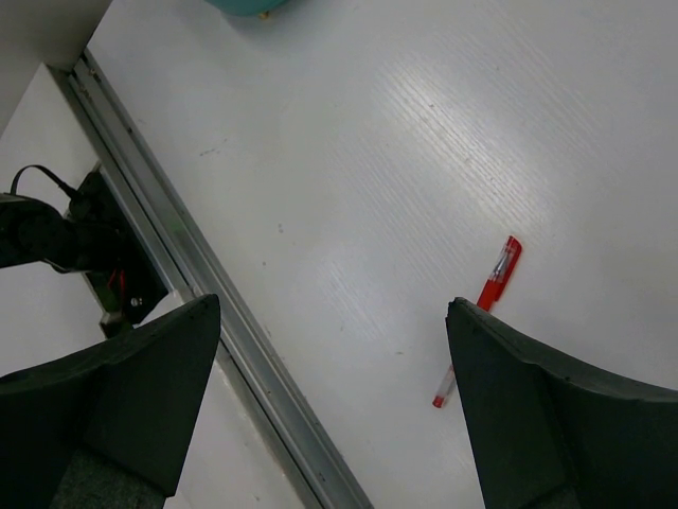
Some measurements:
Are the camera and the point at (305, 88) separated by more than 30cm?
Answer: Yes
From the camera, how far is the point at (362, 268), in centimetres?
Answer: 37.0cm
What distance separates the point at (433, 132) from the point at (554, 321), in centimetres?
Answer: 17.4cm
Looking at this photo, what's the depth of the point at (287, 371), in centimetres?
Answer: 40.8cm
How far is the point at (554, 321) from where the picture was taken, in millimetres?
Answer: 302mm
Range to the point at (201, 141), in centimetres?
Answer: 45.4cm
